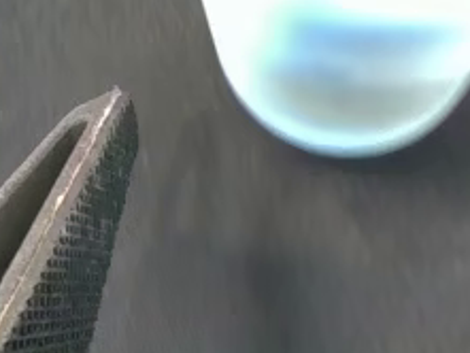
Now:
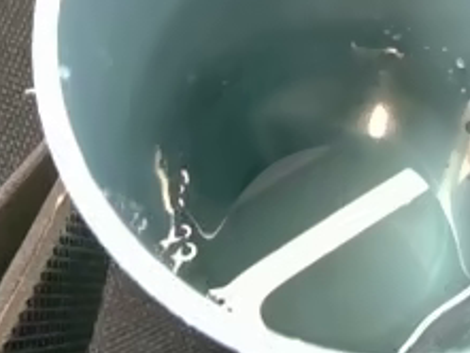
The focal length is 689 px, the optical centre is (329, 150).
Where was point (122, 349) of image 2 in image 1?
[155, 144]
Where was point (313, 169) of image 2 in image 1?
out of view
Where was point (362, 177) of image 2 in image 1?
out of view
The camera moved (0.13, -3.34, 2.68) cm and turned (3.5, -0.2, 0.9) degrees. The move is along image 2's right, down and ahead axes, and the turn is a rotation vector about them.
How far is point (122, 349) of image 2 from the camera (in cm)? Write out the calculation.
In image 1: (155, 144)
Lens distortion: small
With the camera's turn undone = (155, 144) rotated by (-3.5, 0.2, -0.9) degrees = (158, 189)
Parallax in y = 189 - 349 = -160 px
Pixels from centre = 189 - 150 = 39 px
Depth = (focal length * move down - pixels from centre * move ahead) / parallax = (689 * (-3.34) - 39 * 2.68) / (-160) = (-2301.26 - 104.52) / (-160) = -2405.78 / (-160) = 15.0 cm
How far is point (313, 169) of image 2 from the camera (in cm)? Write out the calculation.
In image 1: out of view, so can't triangulate
Depth by eye: about 14.2 cm
